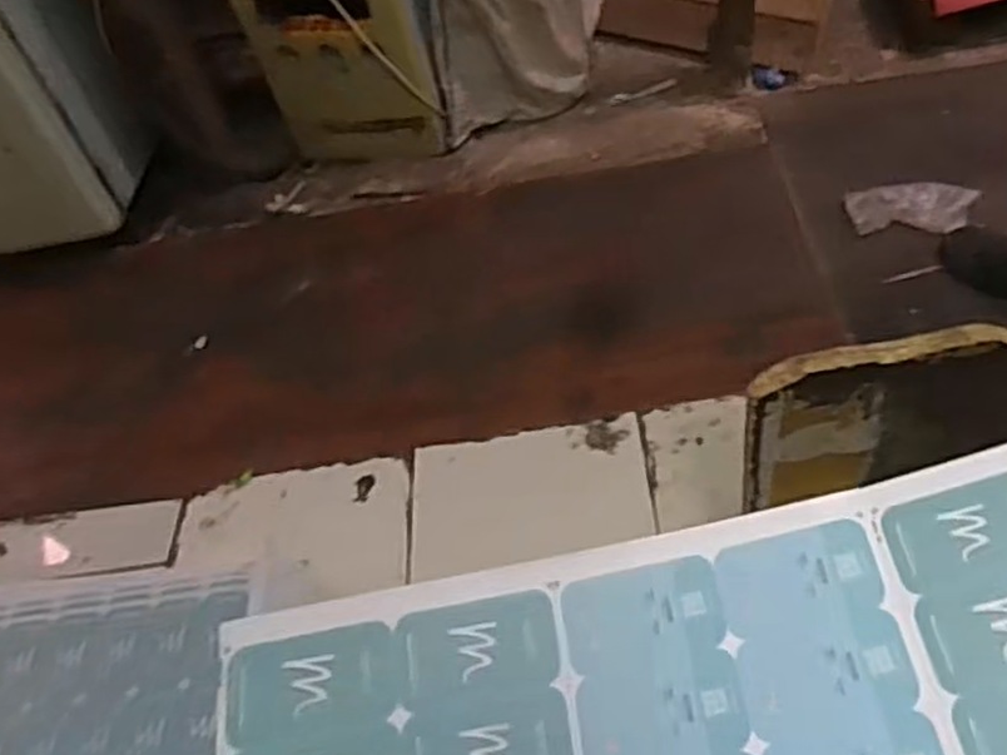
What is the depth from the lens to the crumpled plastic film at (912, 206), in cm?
138.7
